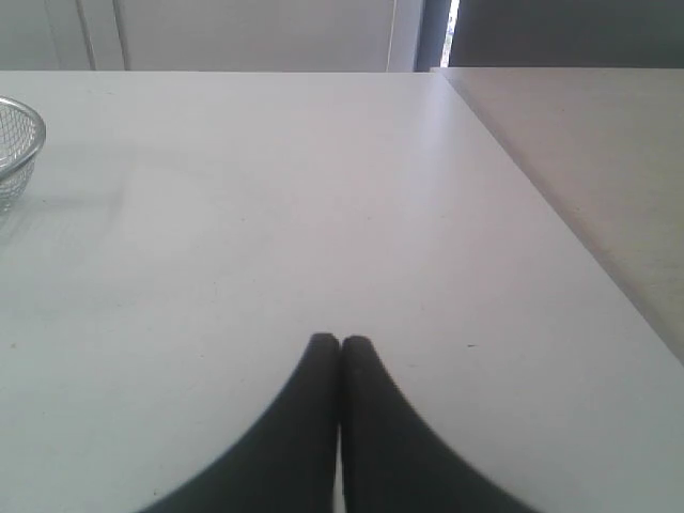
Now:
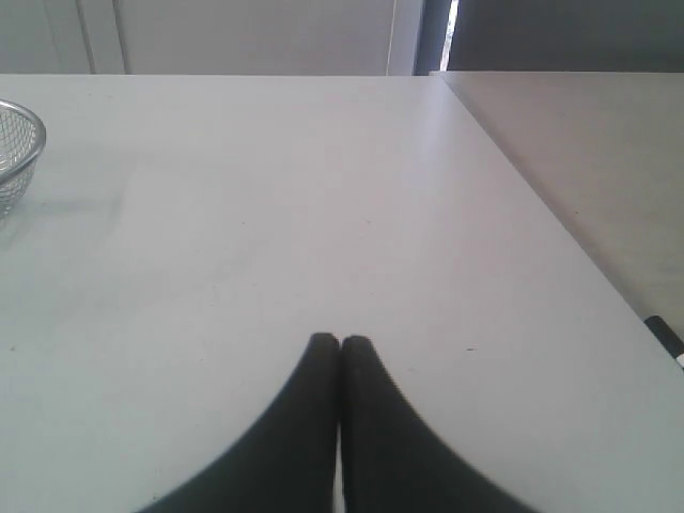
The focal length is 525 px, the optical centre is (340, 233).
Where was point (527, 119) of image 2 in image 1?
[528, 116]
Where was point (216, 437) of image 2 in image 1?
[215, 435]
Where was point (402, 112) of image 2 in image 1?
[402, 109]
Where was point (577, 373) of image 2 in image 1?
[578, 370]
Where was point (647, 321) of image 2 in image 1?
[649, 318]
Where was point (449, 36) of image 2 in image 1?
[450, 33]
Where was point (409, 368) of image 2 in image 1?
[410, 365]
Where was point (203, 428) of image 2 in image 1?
[203, 425]
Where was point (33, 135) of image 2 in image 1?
[33, 131]
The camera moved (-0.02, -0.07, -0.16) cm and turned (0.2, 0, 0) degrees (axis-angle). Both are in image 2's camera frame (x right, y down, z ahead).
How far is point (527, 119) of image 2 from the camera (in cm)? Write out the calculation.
Same point in image 1: (528, 116)
Lens distortion: small
Without the rotation = (528, 116) rotated by (-0.2, 0, 0) degrees = (528, 118)
Shift in x = 528 − 527 = 1 px, too small to triangulate
Estimated depth ≈ 64.1 cm
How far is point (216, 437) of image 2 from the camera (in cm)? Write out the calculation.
Same point in image 1: (215, 435)
Lens distortion: small
Without the rotation = (215, 435) rotated by (-0.2, 0, 0) degrees = (215, 437)
Shift in x = 215 − 216 = -1 px, too small to triangulate
Estimated depth ≈ 28.1 cm
